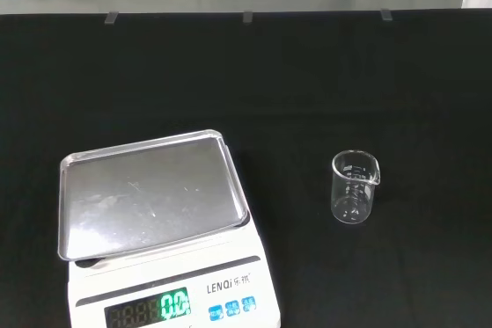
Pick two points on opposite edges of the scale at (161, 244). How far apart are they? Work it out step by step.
Real size ≈ 18.3 cm
Edge pixels: (69, 263), (256, 230)
Size in pixels = √((256 - 69)² + (263 - 230)²) = 190 px
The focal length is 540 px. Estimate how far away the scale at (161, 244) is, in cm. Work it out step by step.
Distance = focal length × real size / size in pixels = 540 × 18.3 / 190 = 52.0 cm
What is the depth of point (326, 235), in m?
0.632
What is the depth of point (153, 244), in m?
0.528
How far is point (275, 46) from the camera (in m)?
0.954
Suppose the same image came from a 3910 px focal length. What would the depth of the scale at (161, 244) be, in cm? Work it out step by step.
Distance = focal length × real size / size in pixels = 3910 × 18.3 / 190 = 376.6 cm
